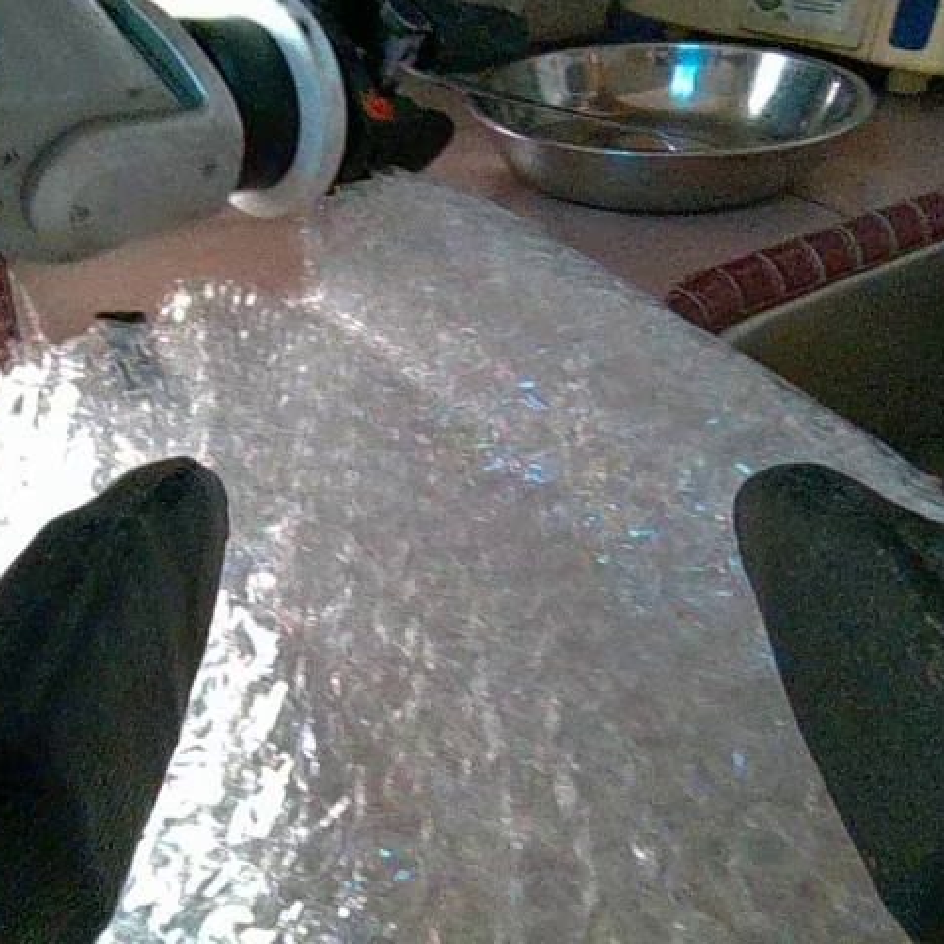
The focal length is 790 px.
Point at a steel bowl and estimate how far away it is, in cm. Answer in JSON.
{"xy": [751, 115], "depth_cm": 35.7}
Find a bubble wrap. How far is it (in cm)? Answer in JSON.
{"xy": [488, 715], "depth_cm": 11.6}
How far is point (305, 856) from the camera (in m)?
0.106
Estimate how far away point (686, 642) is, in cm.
11.9
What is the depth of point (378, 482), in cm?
16.0
